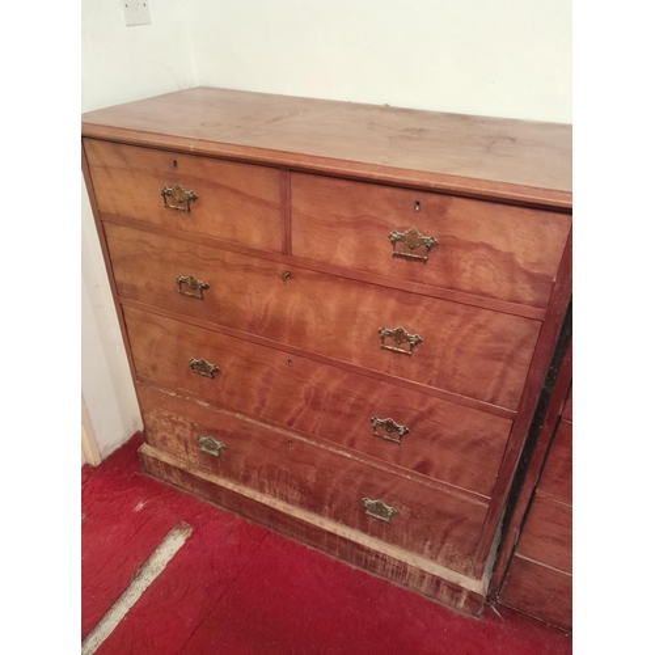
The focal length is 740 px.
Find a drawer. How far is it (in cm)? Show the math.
Pixel: (330, 315)
Edge pixels: (110, 252), (527, 366)
Size in pixels = sqrt((527 - 110)^2 + (366 - 252)^2) = 432 px
Real size: about 93.9 cm
Depth = focal length * real size / size in pixels = 740 * 93.9 / 432 = 160.8 cm
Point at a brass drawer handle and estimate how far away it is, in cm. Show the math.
Pixel: (411, 244)
Edge pixels: (389, 240), (435, 246)
Size in pixels = sqrt((435 - 389)^2 + (246 - 240)^2) = 46 px
Real size: about 9.0 cm
Depth = focal length * real size / size in pixels = 740 * 9.0 / 46 = 144.8 cm
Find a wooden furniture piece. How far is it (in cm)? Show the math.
Pixel: (338, 312)
Edge pixels: (165, 96), (499, 532)
Size in pixels = sqrt((499 - 165)^2 + (532 - 96)^2) = 549 px
Real size: about 122.2 cm
Depth = focal length * real size / size in pixels = 740 * 122.2 / 549 = 164.7 cm
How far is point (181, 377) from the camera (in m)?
1.946
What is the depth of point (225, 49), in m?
2.004
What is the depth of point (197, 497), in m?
2.153
